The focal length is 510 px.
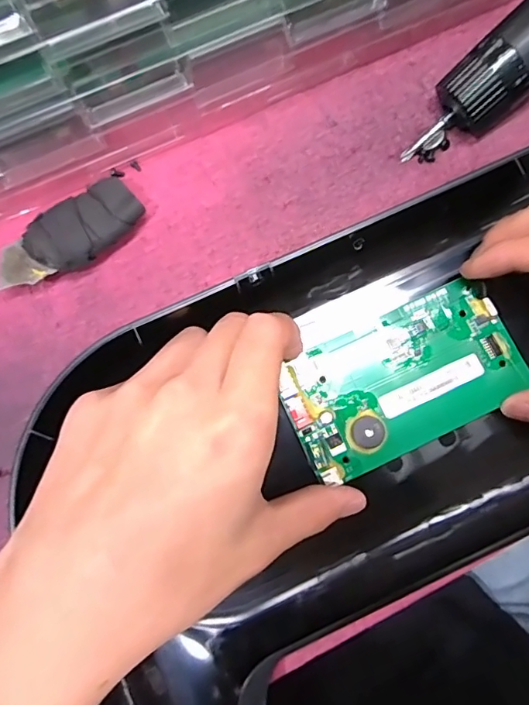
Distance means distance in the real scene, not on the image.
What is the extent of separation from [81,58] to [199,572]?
0.20 meters

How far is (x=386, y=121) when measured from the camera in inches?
10.26

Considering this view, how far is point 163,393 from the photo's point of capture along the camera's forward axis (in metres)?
0.18

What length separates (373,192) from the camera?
0.25 m

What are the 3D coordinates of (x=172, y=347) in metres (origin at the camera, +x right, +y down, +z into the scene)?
(-0.037, -0.002, 0.206)

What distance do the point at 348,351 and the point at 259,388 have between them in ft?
0.23

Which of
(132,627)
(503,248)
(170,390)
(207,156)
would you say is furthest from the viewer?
(207,156)

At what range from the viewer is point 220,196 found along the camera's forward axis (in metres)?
0.25

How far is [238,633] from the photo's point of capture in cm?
22.3

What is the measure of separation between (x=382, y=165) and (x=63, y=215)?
159 millimetres

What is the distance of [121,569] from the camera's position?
0.497 ft

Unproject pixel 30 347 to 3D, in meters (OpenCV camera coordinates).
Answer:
(-0.112, -0.003, 0.245)

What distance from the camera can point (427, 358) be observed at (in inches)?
9.15

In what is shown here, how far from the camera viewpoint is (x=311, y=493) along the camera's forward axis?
0.690 feet

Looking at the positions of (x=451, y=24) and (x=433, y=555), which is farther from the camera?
(x=451, y=24)

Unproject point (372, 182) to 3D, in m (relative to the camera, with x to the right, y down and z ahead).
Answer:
(0.055, -0.087, 0.255)

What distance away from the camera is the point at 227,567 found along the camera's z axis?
0.561ft

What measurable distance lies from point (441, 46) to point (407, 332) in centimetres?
16.0

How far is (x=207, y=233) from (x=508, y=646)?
35.4 cm

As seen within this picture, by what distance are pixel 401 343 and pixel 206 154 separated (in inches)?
5.39

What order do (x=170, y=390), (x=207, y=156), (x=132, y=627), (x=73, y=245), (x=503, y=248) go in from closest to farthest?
(x=132, y=627), (x=170, y=390), (x=503, y=248), (x=73, y=245), (x=207, y=156)

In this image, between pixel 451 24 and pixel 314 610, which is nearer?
pixel 314 610

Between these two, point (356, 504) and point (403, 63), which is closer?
point (356, 504)
